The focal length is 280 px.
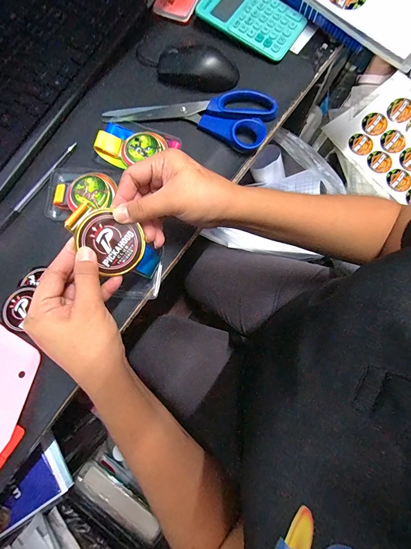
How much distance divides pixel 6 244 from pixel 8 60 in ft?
0.822

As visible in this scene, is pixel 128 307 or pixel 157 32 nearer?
pixel 157 32

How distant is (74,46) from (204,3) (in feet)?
0.678

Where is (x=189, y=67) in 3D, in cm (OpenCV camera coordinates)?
(-2.3, -29.1, 39.5)

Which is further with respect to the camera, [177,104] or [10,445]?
[177,104]

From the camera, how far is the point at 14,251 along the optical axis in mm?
353

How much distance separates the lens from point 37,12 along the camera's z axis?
39.8 cm

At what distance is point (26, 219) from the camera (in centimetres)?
35.8

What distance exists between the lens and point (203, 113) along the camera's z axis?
0.393 meters

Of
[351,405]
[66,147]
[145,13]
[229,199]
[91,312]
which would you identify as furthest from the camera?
[145,13]

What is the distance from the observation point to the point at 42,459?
40.6 centimetres

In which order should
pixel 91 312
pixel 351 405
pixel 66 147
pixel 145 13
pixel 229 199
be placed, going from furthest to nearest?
pixel 145 13 > pixel 66 147 > pixel 351 405 > pixel 229 199 > pixel 91 312

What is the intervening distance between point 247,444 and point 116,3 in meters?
0.642

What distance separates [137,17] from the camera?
43.4cm

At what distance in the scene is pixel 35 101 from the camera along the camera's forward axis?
1.243 ft

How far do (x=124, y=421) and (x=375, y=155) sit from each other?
797mm

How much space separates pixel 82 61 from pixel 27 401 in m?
0.456

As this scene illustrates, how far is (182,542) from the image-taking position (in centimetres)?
25.3

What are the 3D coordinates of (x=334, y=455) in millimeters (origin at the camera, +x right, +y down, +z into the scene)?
(130, 183, 285)

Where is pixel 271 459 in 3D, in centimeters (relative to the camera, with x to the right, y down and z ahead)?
(7.0, 19.6, 29.9)

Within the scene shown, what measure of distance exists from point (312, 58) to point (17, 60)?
42.3 cm

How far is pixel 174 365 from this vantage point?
0.538 metres

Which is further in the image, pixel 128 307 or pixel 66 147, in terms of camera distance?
pixel 128 307
